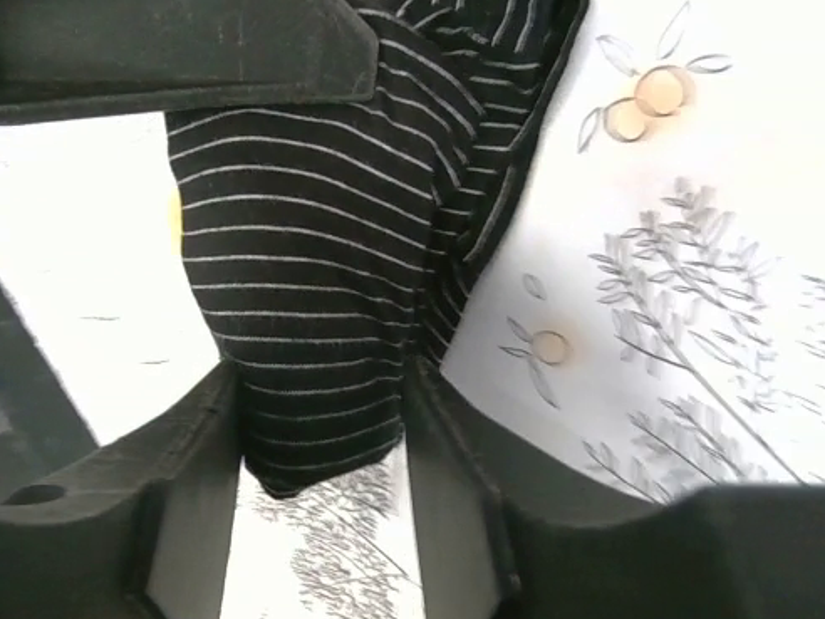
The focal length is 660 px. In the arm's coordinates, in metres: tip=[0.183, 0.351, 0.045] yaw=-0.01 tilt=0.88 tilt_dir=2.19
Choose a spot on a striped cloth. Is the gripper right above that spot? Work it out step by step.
Striped cloth: pixel (344, 223)
Where the gripper would land: (326, 374)
Offset right in the picture ≈ 0.009 m
Offset up in the picture ≈ 0.035 m
Picture right, in the arm's axes = (cos(yaw), sin(yaw)) = (cos(-0.01), sin(-0.01)) = (1.000, -0.010)
Picture up, in the arm's axes = (-sin(yaw), cos(yaw)) = (0.010, 1.000)
Move = offset right × picture right + offset up × picture up = 0.009 × (1.000, -0.010) + 0.035 × (0.010, 1.000) = (0.009, 0.035) m
Goal = tip + move = (0.183, 0.351) + (0.009, 0.035) = (0.192, 0.386) m
Length of the move = √(0.009² + 0.035²) = 0.036 m
Lined up (within 0.02 m)? 0.036 ≥ 0.02, so no
